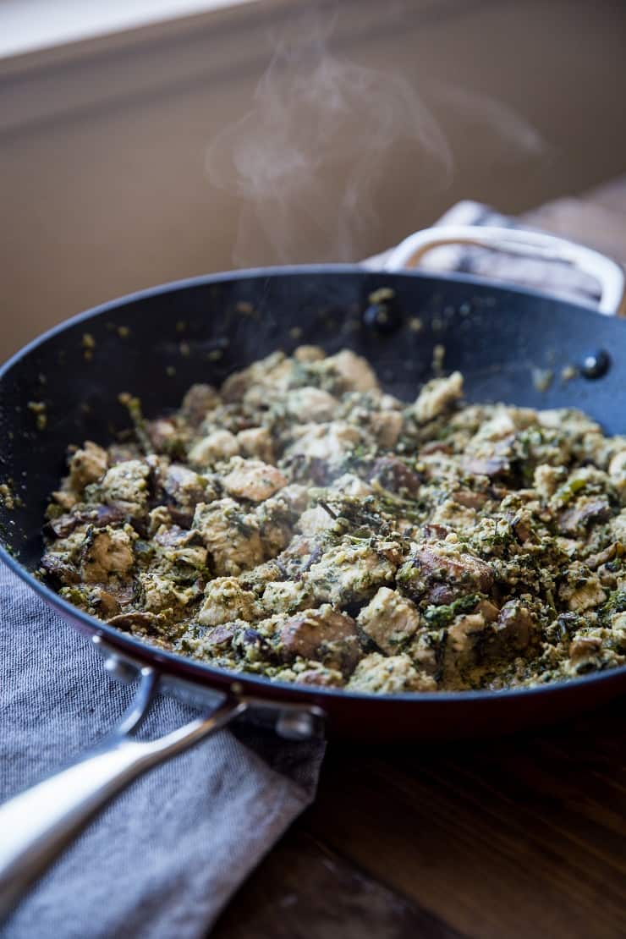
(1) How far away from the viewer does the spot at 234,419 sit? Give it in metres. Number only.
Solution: 0.683
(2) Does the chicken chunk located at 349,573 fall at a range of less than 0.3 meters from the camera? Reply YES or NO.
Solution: NO.
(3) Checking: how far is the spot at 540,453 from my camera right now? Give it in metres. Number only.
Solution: 0.653
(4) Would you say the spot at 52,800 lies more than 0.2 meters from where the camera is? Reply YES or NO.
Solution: YES.
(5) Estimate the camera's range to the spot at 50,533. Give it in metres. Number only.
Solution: 0.618
